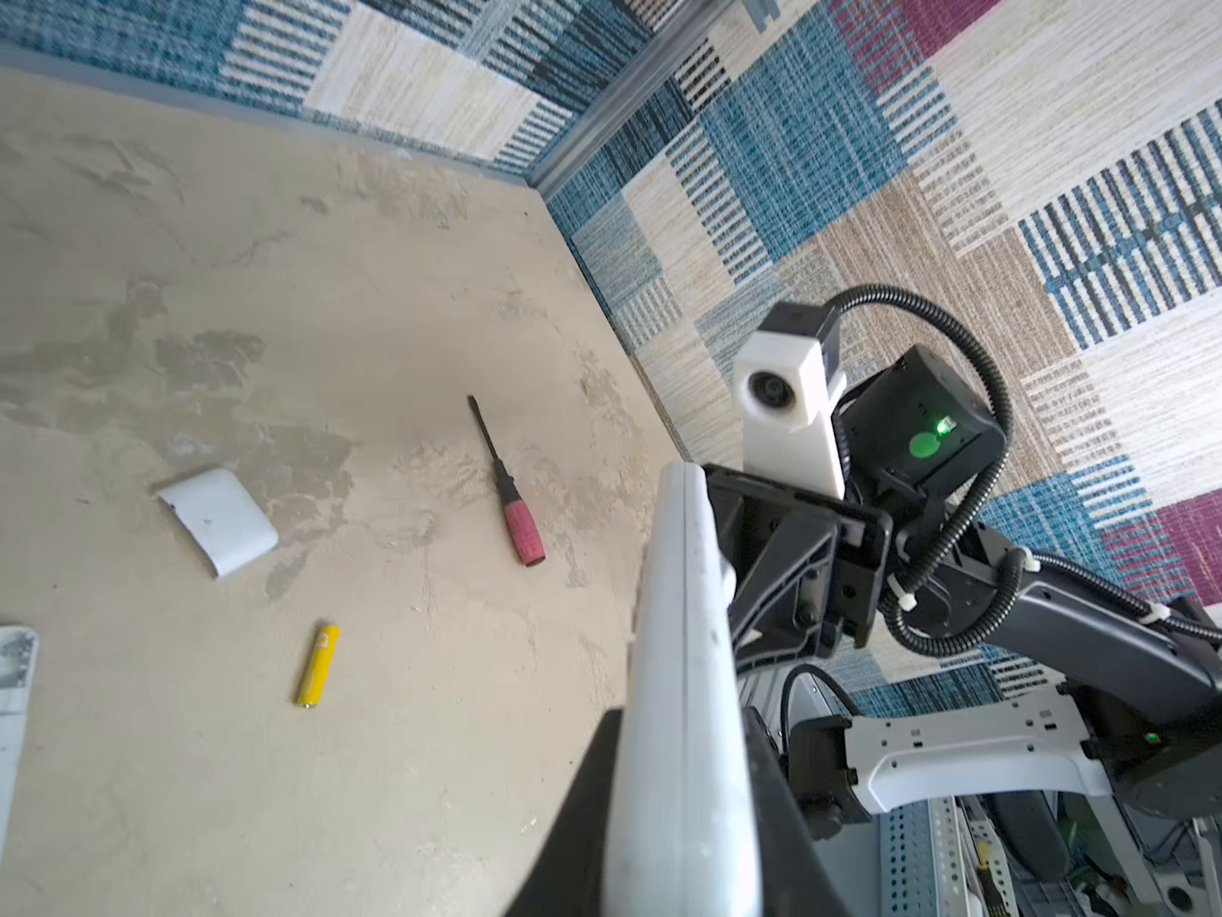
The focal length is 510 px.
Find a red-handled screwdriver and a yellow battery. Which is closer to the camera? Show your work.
Red-handled screwdriver: pixel (515, 510), depth ≈ 46.1 cm
Yellow battery: pixel (326, 638), depth ≈ 31.2 cm
Depths: 31.2 < 46.1
Closer: yellow battery
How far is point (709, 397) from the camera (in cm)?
79.8
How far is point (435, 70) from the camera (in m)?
0.541
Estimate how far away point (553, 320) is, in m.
0.660
